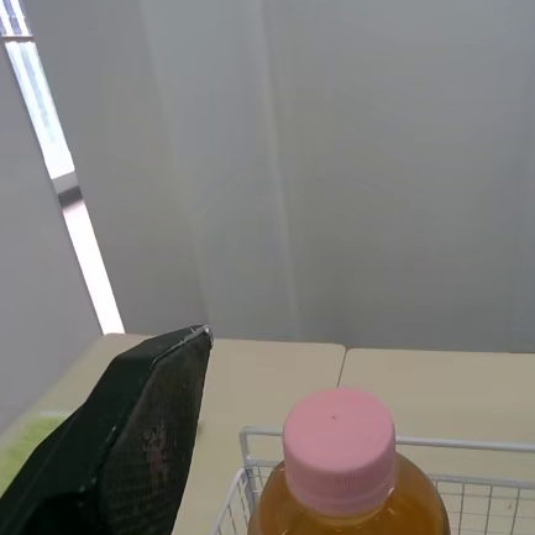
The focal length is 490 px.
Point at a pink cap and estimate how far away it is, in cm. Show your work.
Position in the image: (339, 431)
Edges: (339, 388), (339, 515)
Span in pixels = 515 - 388 = 127 px
Actual span ≈ 3.1 cm
Depth = focal length × actual span / span in pixels = 490 × 3.1 / 127 = 12.0 cm
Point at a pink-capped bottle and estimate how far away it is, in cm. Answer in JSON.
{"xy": [350, 515], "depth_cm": 11.4}
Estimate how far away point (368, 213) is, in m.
0.846
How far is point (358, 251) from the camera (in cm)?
87.8
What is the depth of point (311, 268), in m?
0.907
